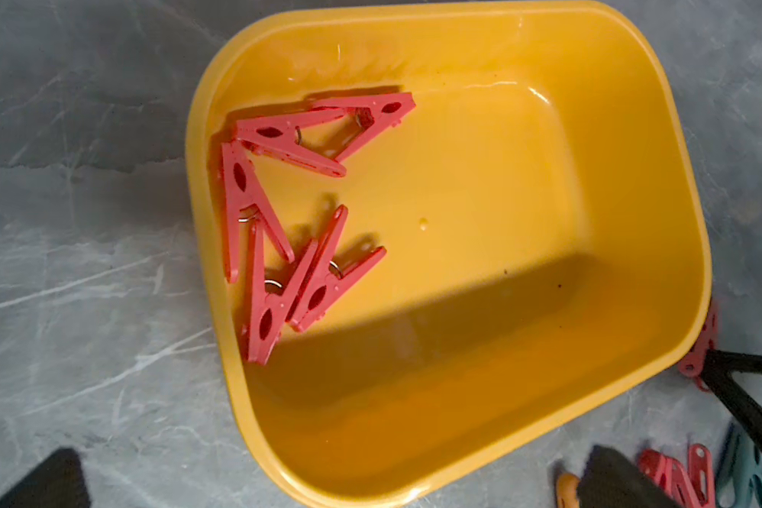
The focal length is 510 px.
Taking horizontal pixel position as a number rising toward the right, does the blue clothespin at <742, 469> score higher than the red plastic clothespin at <324, 287>?

yes

To help a person at the camera spot the blue clothespin at <742, 469>, should I tell them it's right or left of the red plastic clothespin at <324, 287>?

right

